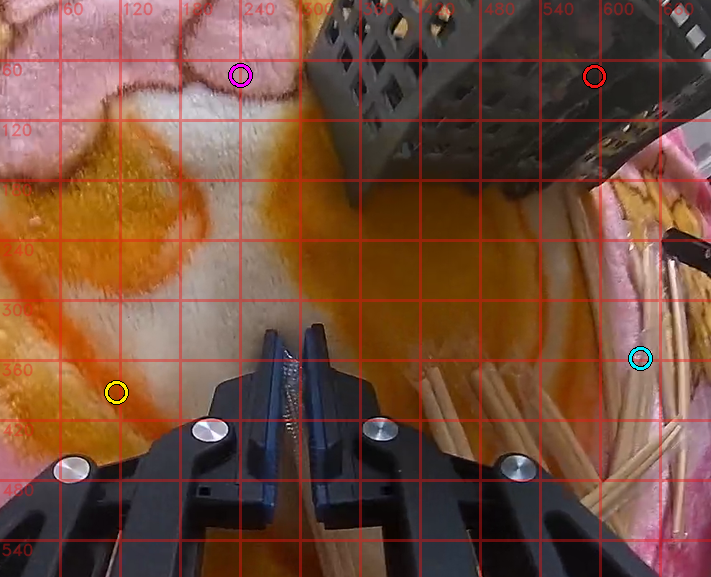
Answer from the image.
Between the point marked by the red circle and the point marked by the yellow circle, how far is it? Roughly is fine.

~7 in.

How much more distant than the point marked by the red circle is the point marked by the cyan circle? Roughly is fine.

~4 in.

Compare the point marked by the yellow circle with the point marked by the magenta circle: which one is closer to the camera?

The point marked by the yellow circle.

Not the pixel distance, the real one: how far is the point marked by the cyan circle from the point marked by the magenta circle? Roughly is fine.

~10 in.

